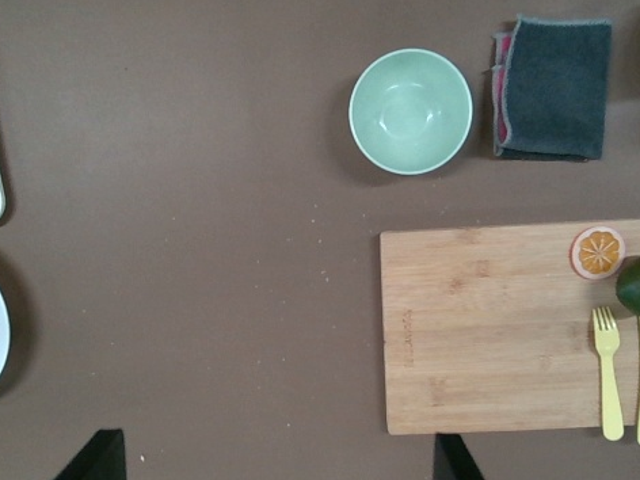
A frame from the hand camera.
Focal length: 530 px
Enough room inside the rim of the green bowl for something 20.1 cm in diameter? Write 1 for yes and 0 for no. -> 0
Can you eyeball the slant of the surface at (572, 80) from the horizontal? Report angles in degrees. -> Around 7°.
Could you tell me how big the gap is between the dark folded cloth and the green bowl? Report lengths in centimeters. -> Around 2.8 cm.
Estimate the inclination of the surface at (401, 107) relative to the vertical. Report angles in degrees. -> Around 81°.
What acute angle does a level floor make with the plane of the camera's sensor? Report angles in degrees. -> Around 8°.
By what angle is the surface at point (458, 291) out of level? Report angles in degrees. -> Around 0°.
